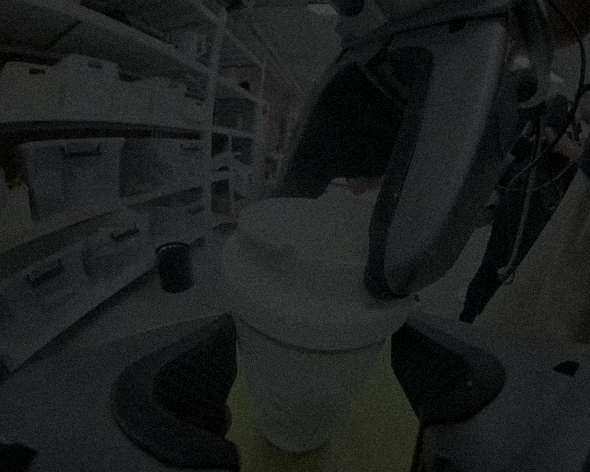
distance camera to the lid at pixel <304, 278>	2.1 inches
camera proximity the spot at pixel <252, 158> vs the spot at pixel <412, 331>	the spot at pixel <412, 331>
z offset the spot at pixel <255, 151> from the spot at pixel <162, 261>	51.2 inches
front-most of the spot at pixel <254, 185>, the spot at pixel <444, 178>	the spot at pixel <444, 178>
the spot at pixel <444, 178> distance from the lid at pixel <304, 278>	1.8 inches
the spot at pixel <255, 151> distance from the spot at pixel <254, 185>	18.1 inches
